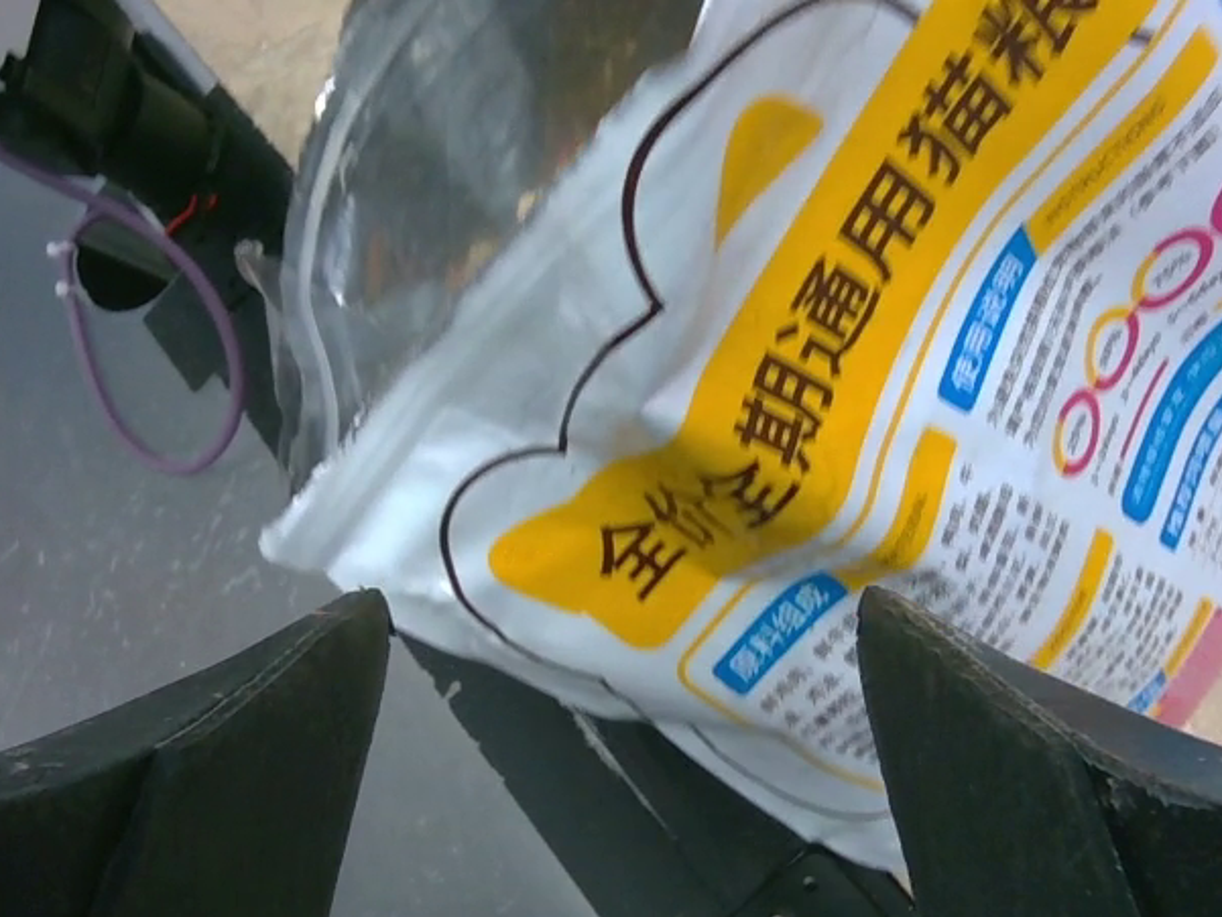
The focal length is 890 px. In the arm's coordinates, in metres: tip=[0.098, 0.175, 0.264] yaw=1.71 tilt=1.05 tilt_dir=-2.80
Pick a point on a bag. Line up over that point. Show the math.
Bag: at (940, 324)
Spot straight below the gripper: (665, 661)
Offset right in the image ≈ 0.057 m
Offset up in the image ≈ 0.059 m
Image right, in the arm's axes = (cos(yaw), sin(yaw)) = (cos(1.71), sin(1.71)) = (-0.139, 0.990)
Image up, in the arm's axes = (-sin(yaw), cos(yaw)) = (-0.990, -0.139)
Move = offset right * image right + offset up * image up = 0.057 * (-0.139, 0.990) + 0.059 * (-0.990, -0.139) = (-0.066, 0.048) m
Target = tip + move = (0.098, 0.175) + (-0.066, 0.048) = (0.032, 0.223) m
Length of the move = sqrt((-0.066)^2 + 0.048^2) = 0.082 m
Already lined up (within 0.02 m)? 0.082 >= 0.02, so no
